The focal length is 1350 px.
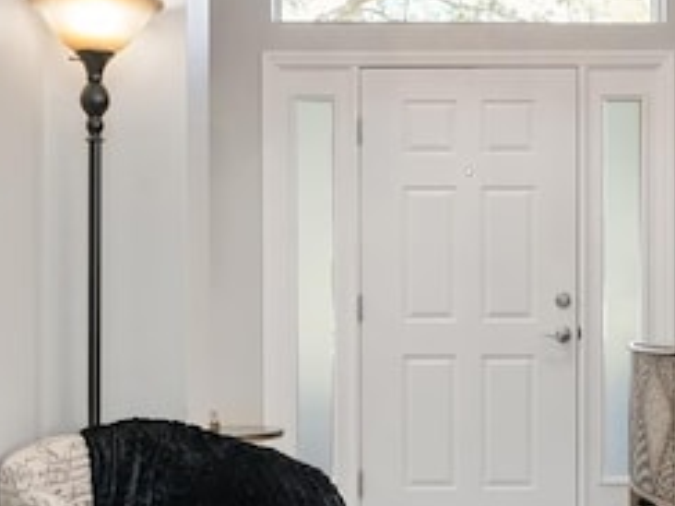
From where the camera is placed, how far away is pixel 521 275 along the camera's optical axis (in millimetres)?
5479

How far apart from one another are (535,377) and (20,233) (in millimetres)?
2722

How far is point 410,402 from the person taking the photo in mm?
5516

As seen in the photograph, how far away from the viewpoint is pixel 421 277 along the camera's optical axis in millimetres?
5518

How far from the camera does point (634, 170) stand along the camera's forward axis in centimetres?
542

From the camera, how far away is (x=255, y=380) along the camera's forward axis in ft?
18.1

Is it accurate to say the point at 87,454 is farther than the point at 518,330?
No

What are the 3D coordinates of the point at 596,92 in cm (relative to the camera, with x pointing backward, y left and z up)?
(-542, -104, 65)

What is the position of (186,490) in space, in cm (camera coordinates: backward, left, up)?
(-323, 35, -56)

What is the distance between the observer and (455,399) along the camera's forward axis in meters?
5.50

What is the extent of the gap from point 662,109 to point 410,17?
1.08m

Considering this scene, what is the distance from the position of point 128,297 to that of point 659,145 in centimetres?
265

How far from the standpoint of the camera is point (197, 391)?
362 cm

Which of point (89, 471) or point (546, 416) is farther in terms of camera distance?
point (546, 416)

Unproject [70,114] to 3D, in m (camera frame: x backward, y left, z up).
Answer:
(-3.53, 0.67, 0.35)

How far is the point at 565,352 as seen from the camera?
5.45m

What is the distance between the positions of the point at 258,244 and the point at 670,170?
1689mm

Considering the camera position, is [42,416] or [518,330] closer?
[42,416]

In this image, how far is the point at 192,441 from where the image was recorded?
326 cm

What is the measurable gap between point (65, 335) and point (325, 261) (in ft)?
7.05

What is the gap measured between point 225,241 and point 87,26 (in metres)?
2.32
